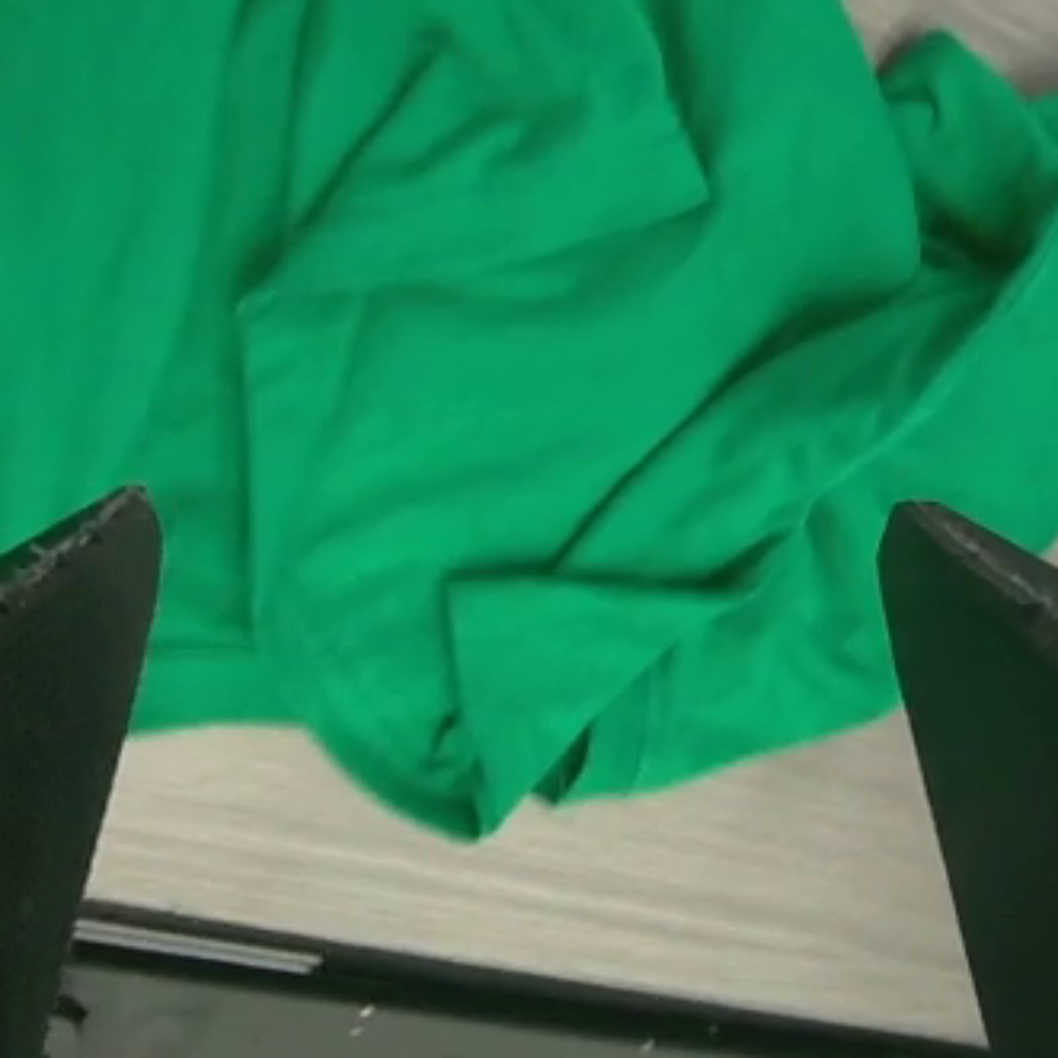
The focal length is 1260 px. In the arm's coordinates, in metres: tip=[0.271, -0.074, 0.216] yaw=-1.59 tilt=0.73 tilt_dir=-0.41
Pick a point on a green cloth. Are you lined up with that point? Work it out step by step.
Green cloth: pixel (359, 142)
Going straight down, the gripper lands at: (298, 284)
Gap right in the picture ≈ 0.017 m
Gap up in the picture ≈ 0.036 m
Picture right, in the arm's axes = (cos(yaw), sin(yaw)) = (cos(-1.59), sin(-1.59)) = (-0.019, -1.000)
Picture up, in the arm's axes = (-sin(yaw), cos(yaw)) = (1.000, -0.019)
Move = gap right × picture right + gap up × picture up = 0.017 × (-0.019, -1.000) + 0.036 × (1.000, -0.019) = (0.036, -0.018) m
Target = tip + move = (0.271, -0.074) + (0.036, -0.018) = (0.307, -0.092) m
Distance to move = √(0.036² + (-0.018)²) = 0.040 m
Lined up (within 0.02 m)? 0.040 ≥ 0.02, so no
